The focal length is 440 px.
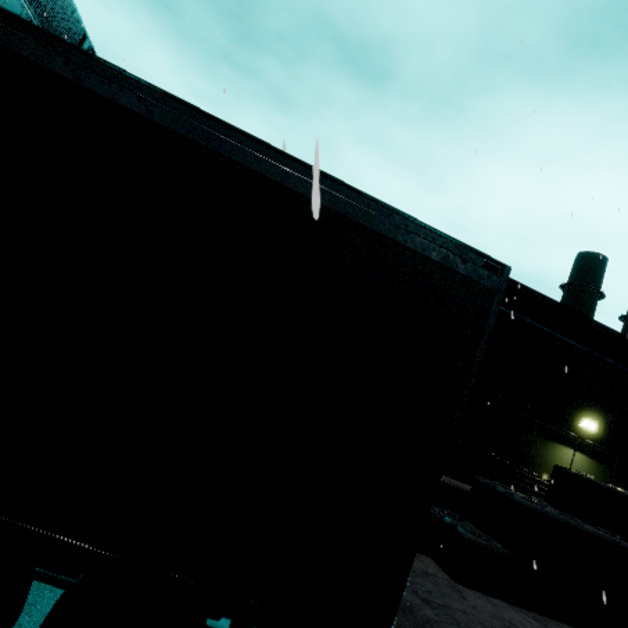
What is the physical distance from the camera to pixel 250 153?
2.98 metres

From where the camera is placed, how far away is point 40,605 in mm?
4125

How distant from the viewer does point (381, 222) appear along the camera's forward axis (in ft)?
10.4

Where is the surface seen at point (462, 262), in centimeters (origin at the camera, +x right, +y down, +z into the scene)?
(111, -42, 329)

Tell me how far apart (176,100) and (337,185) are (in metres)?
1.25

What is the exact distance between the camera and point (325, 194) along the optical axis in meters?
3.09

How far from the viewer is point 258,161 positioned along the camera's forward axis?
2.99 metres

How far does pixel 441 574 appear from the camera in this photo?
888cm

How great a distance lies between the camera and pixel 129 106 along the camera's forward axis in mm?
2822

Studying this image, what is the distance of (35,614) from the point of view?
157 inches

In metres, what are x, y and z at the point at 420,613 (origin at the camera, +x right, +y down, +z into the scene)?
(1.52, 4.19, 6.71)

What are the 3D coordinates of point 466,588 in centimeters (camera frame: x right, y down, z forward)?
(284, 501, 871)

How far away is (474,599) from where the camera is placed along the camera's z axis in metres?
8.31
